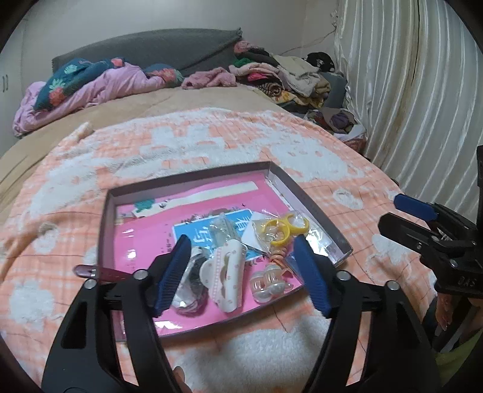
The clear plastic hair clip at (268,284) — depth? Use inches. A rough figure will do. 7 inches
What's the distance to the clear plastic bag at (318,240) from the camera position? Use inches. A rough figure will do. 9 inches
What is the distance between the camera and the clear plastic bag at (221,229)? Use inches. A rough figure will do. 9 inches
